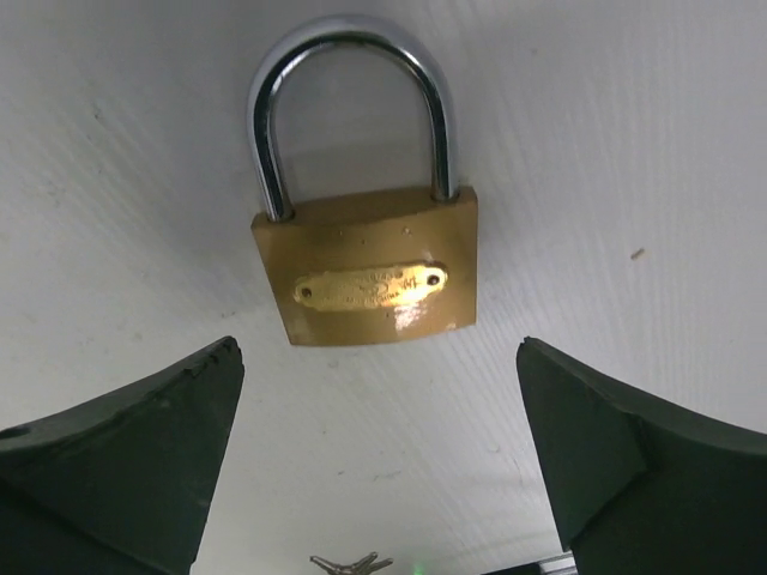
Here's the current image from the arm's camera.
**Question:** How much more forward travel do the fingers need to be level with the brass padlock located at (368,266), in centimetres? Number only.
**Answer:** 1.5

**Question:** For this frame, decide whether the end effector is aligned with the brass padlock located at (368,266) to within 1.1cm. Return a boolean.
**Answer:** False

